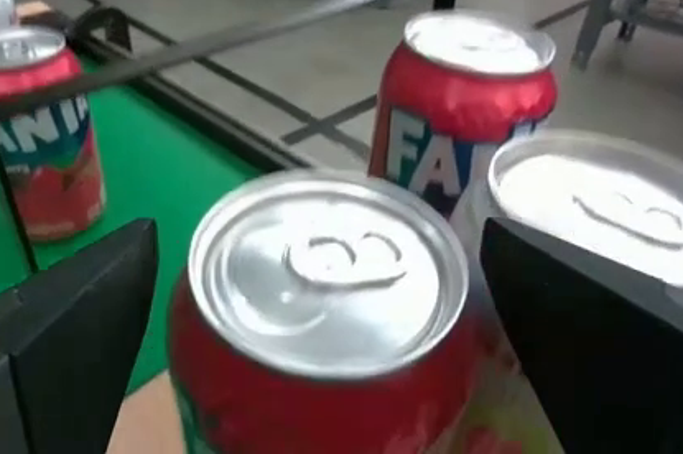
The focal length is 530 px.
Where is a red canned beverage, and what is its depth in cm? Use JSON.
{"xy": [325, 315], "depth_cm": 8.7}
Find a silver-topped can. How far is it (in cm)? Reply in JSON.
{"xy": [622, 232], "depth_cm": 11.0}
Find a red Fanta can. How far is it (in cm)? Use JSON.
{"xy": [458, 109], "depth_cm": 18.1}
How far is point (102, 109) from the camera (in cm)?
47.7
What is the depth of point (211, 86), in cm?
217.6
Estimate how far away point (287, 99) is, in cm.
207.4
